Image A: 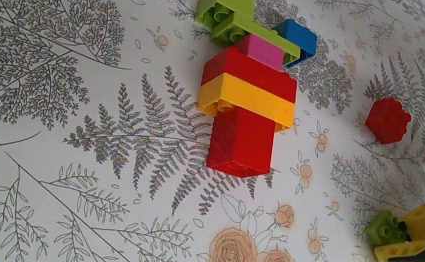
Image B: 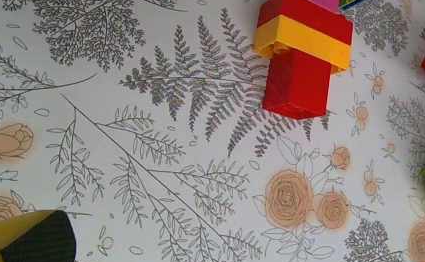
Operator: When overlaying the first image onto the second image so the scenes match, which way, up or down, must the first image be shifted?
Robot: up
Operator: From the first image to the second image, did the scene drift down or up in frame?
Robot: up
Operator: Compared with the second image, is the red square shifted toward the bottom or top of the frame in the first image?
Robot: bottom
